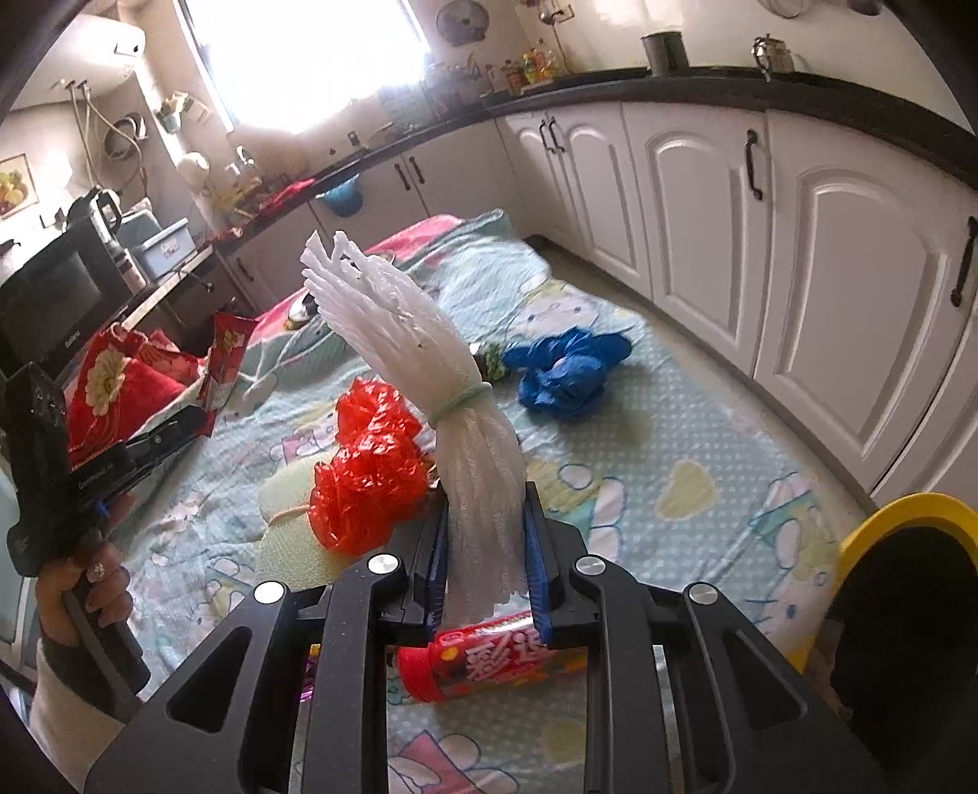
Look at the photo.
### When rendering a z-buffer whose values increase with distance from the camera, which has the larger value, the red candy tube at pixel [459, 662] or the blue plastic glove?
the blue plastic glove

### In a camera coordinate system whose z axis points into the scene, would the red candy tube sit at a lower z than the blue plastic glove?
yes

